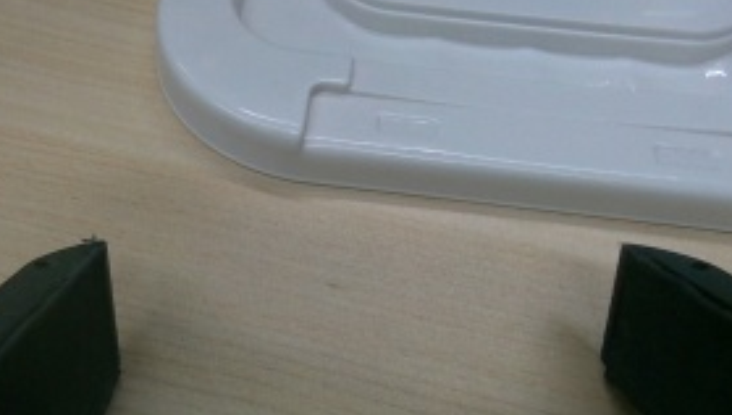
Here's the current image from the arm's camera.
Seen from the camera, of the surface at 533,9 and the surface at 85,232 the further one is the surface at 533,9.
From where the picture was taken, the surface at 358,232 is about 113 millimeters away.
The surface at 229,305 appears at a camera distance of 102 millimeters.
Of the surface at 145,316 and the surface at 413,27, the one in front from the camera's view is the surface at 145,316.
From where the picture was taken, the surface at 494,271 is about 111 millimeters away.
